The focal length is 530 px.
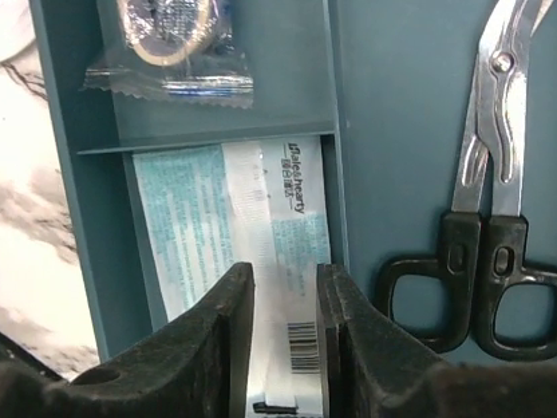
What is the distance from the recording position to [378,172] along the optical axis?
0.524 ft

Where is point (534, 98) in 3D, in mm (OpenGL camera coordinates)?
(73, 32, -146)

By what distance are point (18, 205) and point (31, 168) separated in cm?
1.5

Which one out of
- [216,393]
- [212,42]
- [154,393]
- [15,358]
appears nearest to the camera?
[154,393]

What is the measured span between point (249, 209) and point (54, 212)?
0.242 ft

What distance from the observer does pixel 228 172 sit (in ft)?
0.525

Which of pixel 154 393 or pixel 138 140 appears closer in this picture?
pixel 154 393

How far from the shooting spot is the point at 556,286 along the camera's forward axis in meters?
0.152

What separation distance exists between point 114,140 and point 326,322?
0.320 ft

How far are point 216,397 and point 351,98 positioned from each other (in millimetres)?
101

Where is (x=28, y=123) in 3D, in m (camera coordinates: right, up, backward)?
(-0.084, 0.029, -0.181)

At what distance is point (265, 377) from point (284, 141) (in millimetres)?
80

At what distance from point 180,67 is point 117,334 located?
0.270ft

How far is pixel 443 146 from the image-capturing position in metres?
0.154

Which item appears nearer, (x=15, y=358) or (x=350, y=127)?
(x=350, y=127)

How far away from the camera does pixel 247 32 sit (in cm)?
15.5

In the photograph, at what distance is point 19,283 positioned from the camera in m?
0.197

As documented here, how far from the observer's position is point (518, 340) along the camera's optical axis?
0.535 ft

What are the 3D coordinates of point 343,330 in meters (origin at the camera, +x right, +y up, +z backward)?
(0.012, -0.022, -0.095)

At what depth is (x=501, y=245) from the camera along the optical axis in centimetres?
15.3

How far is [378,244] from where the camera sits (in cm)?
16.5

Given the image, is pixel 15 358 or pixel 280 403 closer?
pixel 280 403

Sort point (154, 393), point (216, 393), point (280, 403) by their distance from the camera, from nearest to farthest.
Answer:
point (154, 393) → point (216, 393) → point (280, 403)
